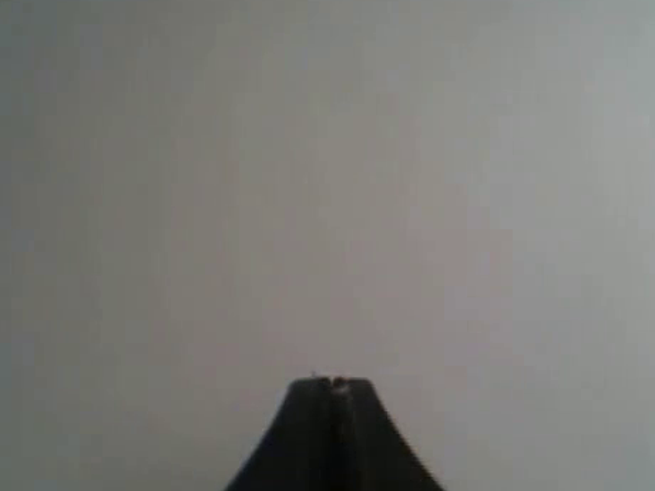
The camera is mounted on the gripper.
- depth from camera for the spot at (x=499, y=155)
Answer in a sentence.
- From the viewpoint of this photo, the spot at (x=499, y=155) is 360 millimeters away.
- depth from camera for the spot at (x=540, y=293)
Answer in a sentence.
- From the viewpoint of this photo, the spot at (x=540, y=293) is 348 millimeters away.
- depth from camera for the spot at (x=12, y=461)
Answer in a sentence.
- From the viewpoint of this photo, the spot at (x=12, y=461) is 332 millimeters away.
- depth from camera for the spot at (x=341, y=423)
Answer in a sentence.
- From the viewpoint of this photo, the spot at (x=341, y=423) is 98 millimeters away.
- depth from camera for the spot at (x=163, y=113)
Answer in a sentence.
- From the viewpoint of this photo, the spot at (x=163, y=113) is 361 millimeters away.
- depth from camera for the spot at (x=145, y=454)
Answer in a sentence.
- From the viewpoint of this photo, the spot at (x=145, y=454) is 333 millimeters away.
